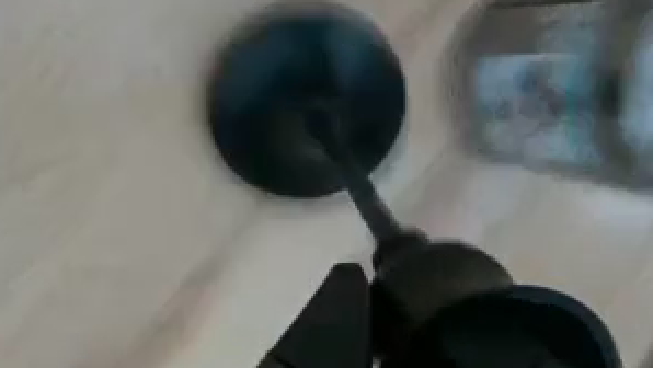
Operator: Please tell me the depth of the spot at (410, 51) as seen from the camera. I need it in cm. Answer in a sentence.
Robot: Measured from the camera, the spot at (410, 51) is 27.0 centimetres away.
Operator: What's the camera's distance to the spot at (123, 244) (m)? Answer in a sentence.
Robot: The estimated depth of the spot at (123, 244) from the camera is 0.230 metres.
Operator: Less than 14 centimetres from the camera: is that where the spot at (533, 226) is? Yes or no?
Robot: no
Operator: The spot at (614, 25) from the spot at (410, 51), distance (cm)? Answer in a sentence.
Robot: distance from the spot at (614, 25) to the spot at (410, 51) is roughly 7.6 centimetres
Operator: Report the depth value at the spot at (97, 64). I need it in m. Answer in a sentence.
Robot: From the viewpoint of this photo, the spot at (97, 64) is 0.216 metres away.
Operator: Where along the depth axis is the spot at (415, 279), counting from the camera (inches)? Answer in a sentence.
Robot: In this image, the depth of the spot at (415, 279) is roughly 3.9 inches.
